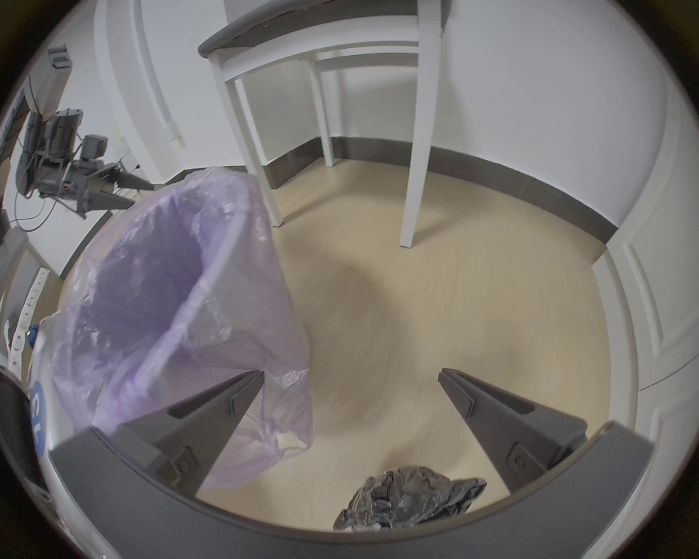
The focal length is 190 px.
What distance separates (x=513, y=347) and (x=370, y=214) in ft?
1.38

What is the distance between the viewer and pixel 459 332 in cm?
27.8

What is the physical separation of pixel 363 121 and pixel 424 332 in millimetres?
689

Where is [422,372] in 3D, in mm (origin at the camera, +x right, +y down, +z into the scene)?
(111, 138, 252)

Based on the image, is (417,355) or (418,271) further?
(418,271)

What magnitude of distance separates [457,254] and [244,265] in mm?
401

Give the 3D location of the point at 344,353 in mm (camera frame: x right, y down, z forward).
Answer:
(-6, 114, 281)

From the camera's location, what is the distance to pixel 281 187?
599 millimetres

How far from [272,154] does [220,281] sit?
643 mm

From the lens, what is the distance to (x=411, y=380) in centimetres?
24.8

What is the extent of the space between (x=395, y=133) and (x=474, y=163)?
28.0 cm

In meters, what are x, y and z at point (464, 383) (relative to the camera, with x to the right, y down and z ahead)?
(0.053, 0.048, 0.071)

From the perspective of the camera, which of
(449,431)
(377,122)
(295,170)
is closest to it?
(449,431)

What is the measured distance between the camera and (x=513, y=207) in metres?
0.45

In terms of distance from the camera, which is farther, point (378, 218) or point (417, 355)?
point (378, 218)

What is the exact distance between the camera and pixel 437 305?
12.18 inches

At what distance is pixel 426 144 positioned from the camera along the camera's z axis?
21.5 centimetres

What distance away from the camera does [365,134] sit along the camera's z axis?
1.875 feet

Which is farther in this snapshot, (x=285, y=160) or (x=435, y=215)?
(x=285, y=160)

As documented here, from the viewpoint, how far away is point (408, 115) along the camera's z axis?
462 mm

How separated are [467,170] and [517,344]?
0.55 m

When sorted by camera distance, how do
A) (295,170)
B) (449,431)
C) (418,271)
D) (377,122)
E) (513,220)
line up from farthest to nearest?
(295,170), (377,122), (513,220), (418,271), (449,431)

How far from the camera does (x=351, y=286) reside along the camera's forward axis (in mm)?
348
